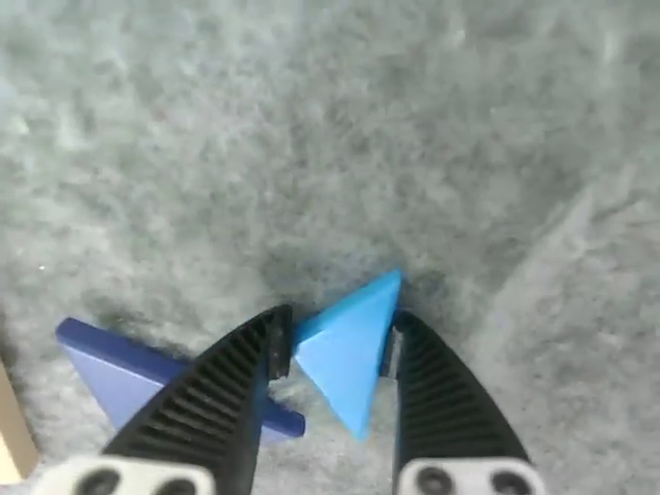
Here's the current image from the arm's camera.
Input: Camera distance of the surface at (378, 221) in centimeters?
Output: 10.9
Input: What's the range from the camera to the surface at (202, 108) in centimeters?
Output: 9.8
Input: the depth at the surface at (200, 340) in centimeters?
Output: 12.8
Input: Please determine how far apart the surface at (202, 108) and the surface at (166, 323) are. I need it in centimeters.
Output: 5.9
